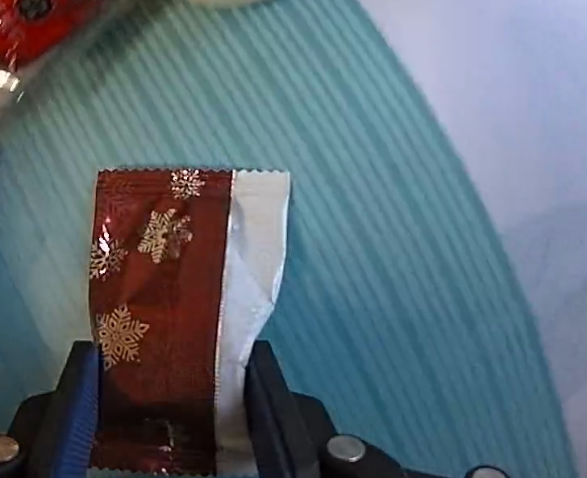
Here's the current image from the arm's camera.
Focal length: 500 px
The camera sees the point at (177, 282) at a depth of 113 millimetres.
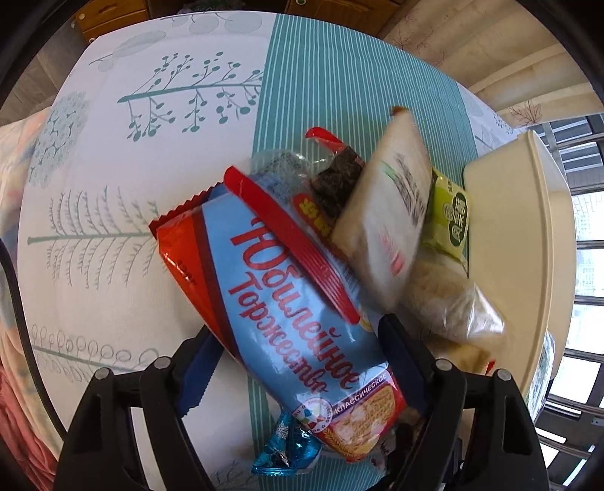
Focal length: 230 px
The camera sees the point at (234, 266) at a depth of 73 millimetres.
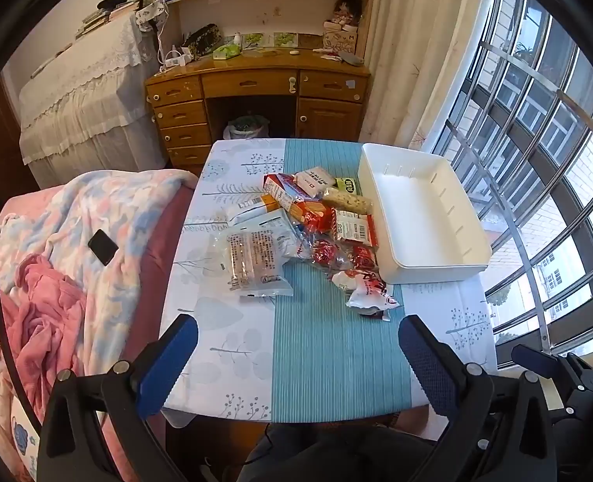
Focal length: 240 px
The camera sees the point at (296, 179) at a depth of 466 millimetres.
